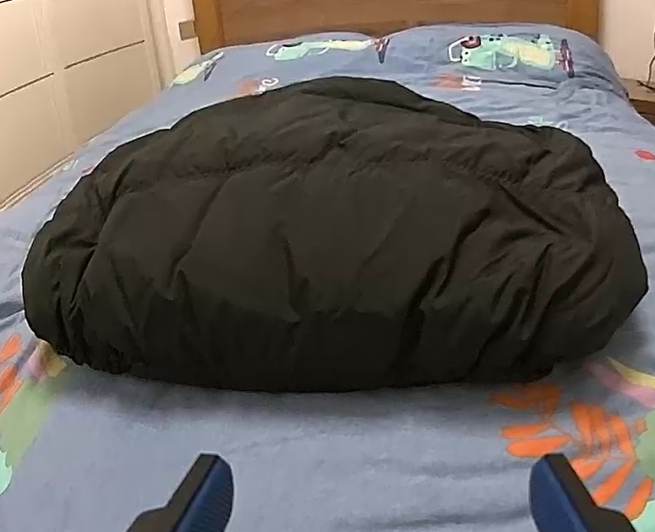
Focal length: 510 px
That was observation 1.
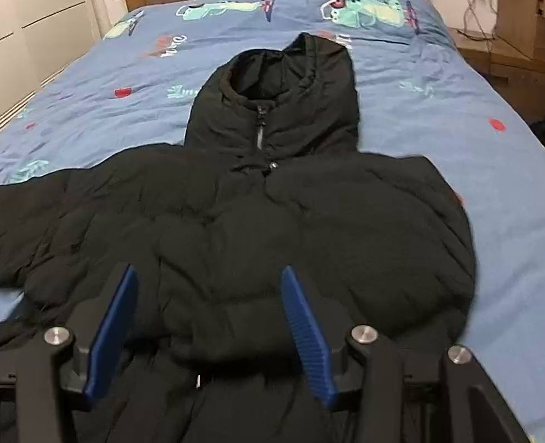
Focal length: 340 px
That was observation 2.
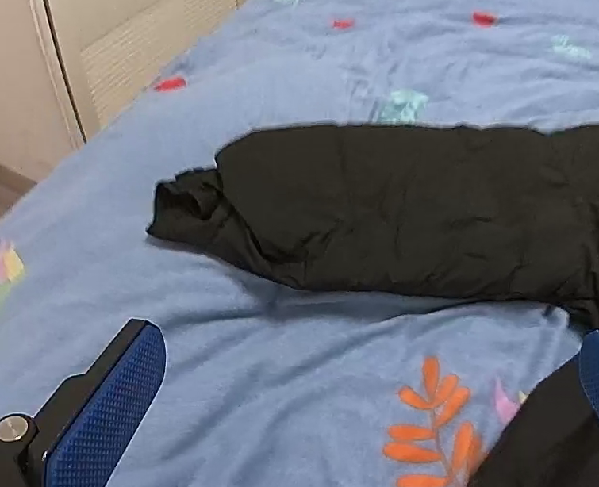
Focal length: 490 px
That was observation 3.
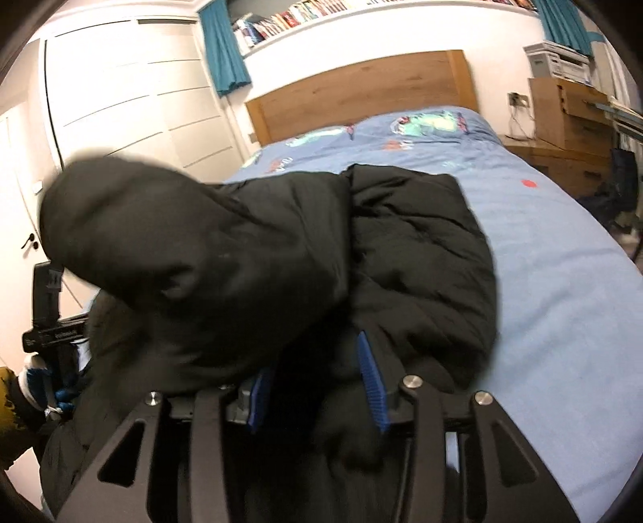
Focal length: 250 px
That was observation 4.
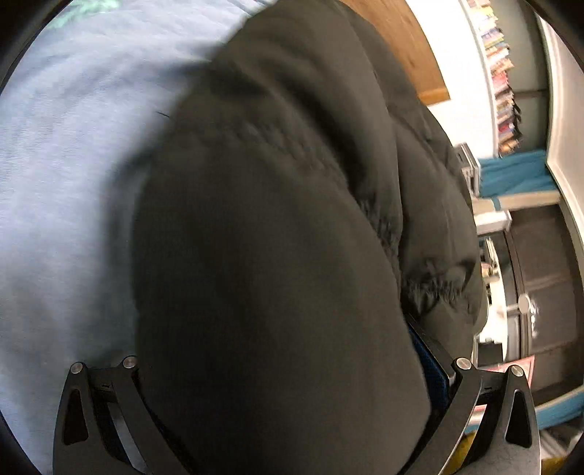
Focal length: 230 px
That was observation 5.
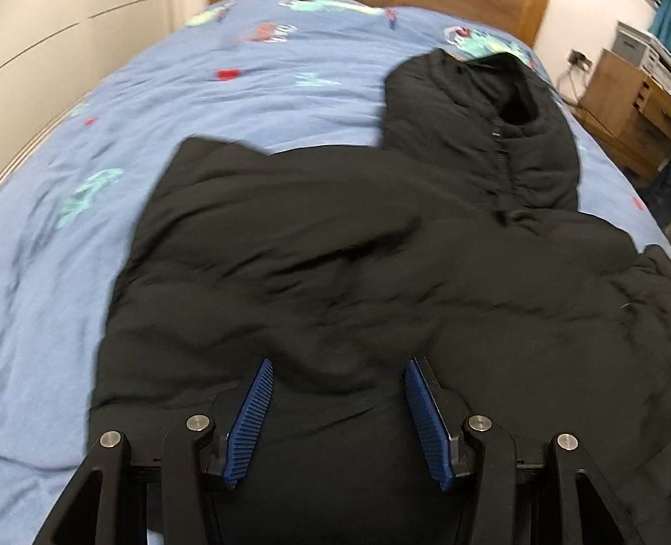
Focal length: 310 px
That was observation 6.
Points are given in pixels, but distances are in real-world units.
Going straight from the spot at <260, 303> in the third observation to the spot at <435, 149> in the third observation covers 22 cm.
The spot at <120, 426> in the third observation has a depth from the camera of 9 cm.
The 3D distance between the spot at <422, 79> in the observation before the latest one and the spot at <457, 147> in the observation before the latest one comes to 73 cm.
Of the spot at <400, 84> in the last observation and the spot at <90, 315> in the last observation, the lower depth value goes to the spot at <90, 315> in the last observation.
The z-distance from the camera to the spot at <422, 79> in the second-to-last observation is 99 cm.
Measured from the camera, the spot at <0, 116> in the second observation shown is 102 cm away.
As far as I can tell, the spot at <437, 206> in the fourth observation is 20 cm from the camera.
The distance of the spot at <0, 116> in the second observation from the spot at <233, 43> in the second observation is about 100 cm.
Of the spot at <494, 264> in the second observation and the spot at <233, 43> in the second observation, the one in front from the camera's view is the spot at <494, 264> in the second observation.
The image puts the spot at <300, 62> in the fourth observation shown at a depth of 125 cm.
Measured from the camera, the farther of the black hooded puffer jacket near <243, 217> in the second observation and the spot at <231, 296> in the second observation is the black hooded puffer jacket near <243, 217> in the second observation.
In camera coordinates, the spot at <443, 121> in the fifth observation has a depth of 127 cm.
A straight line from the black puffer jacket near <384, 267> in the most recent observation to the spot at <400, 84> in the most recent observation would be 26 cm long.
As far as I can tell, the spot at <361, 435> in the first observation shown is 34 cm from the camera.
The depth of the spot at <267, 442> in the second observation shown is 20 cm.
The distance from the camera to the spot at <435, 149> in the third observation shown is 46 cm.
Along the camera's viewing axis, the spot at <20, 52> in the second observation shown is 105 cm out.
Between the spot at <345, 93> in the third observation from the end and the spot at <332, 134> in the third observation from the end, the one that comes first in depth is the spot at <332, 134> in the third observation from the end.
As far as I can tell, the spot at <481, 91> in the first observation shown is 114 cm from the camera.
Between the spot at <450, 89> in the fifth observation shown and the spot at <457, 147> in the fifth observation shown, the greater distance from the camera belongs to the spot at <457, 147> in the fifth observation shown.
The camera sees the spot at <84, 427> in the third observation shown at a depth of 8 cm.
